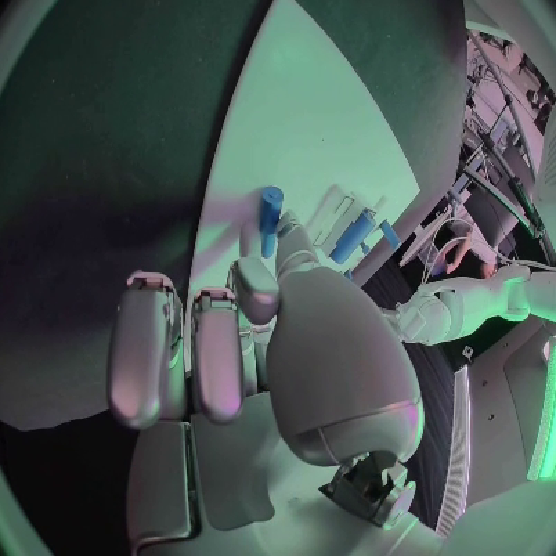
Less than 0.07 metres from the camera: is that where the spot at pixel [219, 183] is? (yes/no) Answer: No.
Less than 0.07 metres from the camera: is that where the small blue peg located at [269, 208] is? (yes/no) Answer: No.
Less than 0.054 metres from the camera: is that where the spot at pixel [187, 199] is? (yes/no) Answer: No.
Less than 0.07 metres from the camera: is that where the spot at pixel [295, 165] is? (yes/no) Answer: No.
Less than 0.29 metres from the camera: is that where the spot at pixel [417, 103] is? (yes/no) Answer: Yes.
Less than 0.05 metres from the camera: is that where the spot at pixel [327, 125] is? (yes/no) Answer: No.
